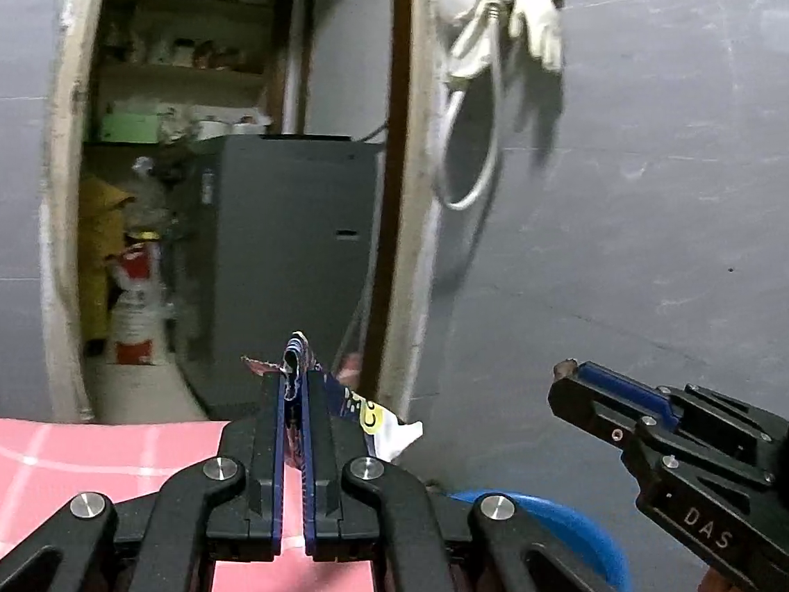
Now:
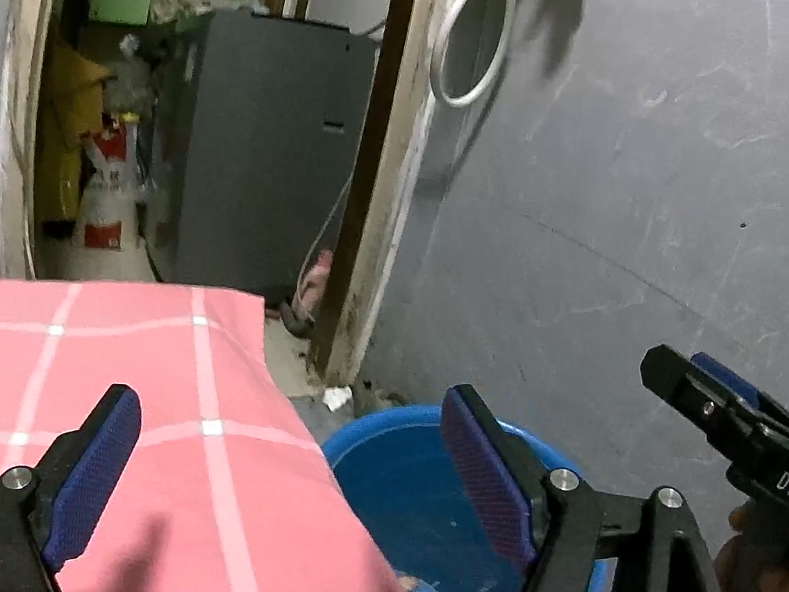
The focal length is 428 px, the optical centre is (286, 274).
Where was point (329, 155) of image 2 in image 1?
[346, 262]
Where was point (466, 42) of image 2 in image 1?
[462, 145]
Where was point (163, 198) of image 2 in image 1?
[192, 314]
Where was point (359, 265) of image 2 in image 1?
[386, 365]
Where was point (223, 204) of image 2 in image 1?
[251, 321]
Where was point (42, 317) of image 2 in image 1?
[130, 459]
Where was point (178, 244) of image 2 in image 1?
[212, 357]
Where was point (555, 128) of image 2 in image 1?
[551, 214]
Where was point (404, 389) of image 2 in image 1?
[442, 476]
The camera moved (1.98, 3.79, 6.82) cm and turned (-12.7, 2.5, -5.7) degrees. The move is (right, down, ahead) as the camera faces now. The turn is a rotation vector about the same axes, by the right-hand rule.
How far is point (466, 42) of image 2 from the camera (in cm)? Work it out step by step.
Same point in image 1: (462, 145)
Lens distortion: too large to triangulate
Depth by eye: about 71.5 cm
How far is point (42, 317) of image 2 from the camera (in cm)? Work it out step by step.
Same point in image 1: (130, 459)
Lens distortion: too large to triangulate
Depth by eye: about 27.8 cm
